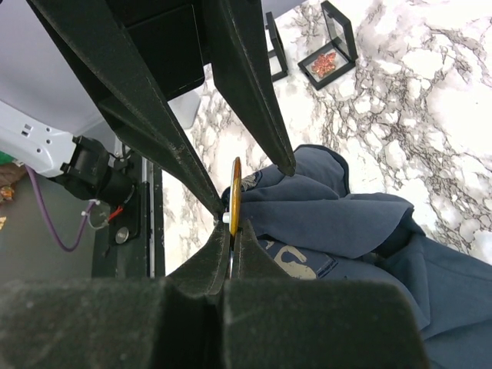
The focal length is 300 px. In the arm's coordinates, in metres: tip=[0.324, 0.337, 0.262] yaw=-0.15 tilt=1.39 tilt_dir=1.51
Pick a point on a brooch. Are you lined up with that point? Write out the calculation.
Brooch: pixel (236, 188)
Going straight down, the gripper lands at: (235, 225)
Error right in the image ≈ 0.011 m
Error up in the image ≈ 0.008 m
Image right, in the arm's axes = (cos(yaw), sin(yaw)) = (cos(-0.15), sin(-0.15)) = (0.989, -0.149)
Image up, in the arm's axes = (-sin(yaw), cos(yaw)) = (0.149, 0.989)
Move = error right × image right + error up × image up = 0.011 × (0.989, -0.149) + 0.008 × (0.149, 0.989) = (0.012, 0.006) m
Goal = tip + move = (0.324, 0.337) + (0.012, 0.006) = (0.336, 0.343) m
Length of the move = √(0.012² + 0.006²) = 0.013 m
Lined up (within 0.02 m)? 0.013 < 0.02, so yes
